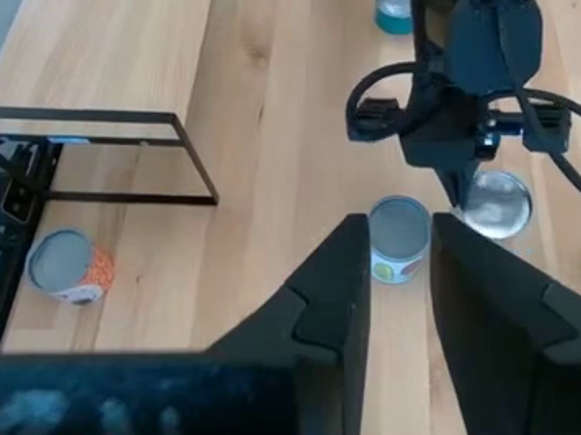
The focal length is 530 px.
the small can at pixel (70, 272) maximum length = 81 mm
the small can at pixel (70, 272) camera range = 501 mm
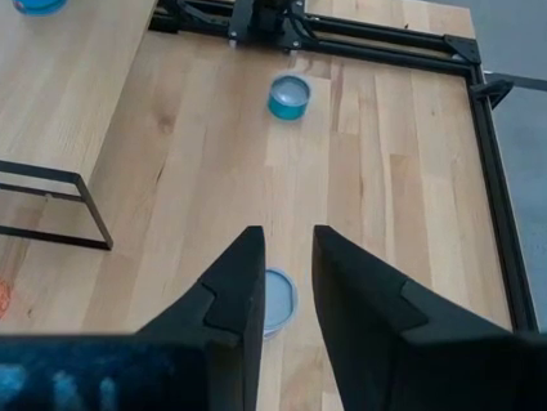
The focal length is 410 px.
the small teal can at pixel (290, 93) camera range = 648 mm
